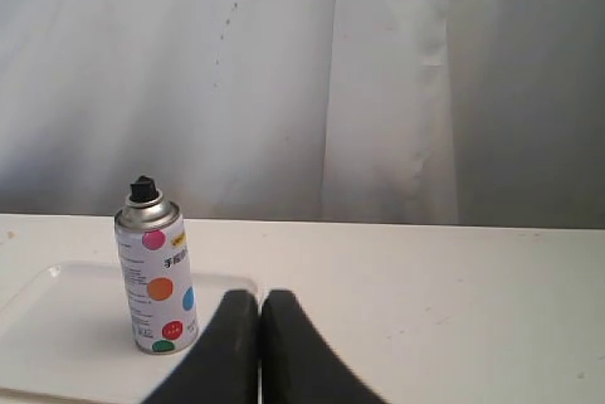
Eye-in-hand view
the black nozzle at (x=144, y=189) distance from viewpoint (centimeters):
52
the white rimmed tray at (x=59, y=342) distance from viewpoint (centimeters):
59
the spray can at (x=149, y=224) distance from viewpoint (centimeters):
51
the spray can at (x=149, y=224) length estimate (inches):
6
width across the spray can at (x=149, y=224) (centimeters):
6
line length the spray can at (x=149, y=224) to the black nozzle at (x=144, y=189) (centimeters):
3
